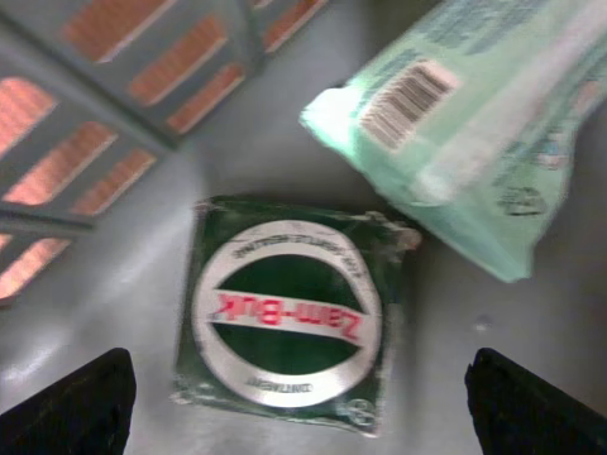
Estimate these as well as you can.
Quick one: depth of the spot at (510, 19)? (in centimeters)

Approximately 11.8 centimetres.

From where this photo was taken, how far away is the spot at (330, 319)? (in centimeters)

Approximately 12.3 centimetres.

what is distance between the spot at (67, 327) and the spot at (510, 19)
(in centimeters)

Approximately 17.1 centimetres.

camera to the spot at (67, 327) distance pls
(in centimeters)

Approximately 14.0 centimetres.

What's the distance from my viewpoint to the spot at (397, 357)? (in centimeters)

Approximately 14.7 centimetres.

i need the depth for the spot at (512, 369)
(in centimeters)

Approximately 7.9 centimetres.

